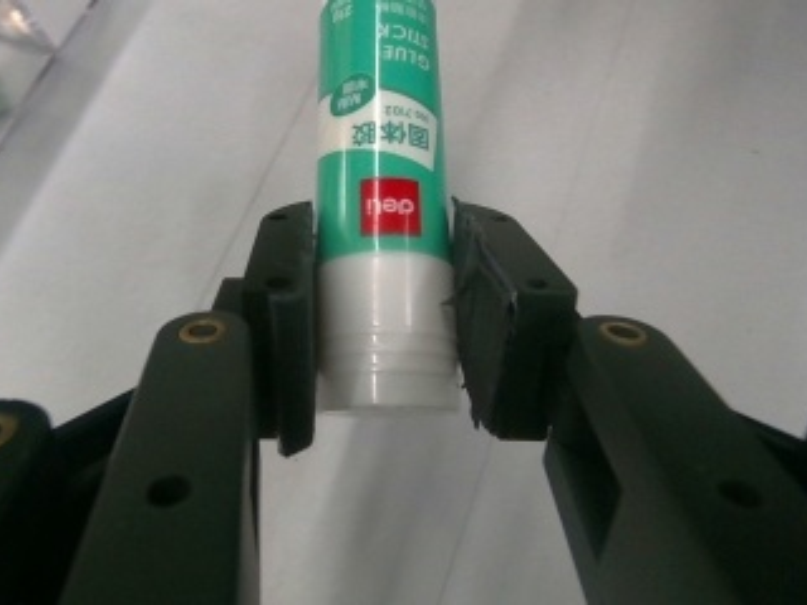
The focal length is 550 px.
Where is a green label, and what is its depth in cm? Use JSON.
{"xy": [379, 195], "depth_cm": 8.4}
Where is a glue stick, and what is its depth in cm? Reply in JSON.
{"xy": [384, 278], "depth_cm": 8.0}
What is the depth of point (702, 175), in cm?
16.5
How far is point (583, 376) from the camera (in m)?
0.070
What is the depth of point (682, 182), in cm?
16.5
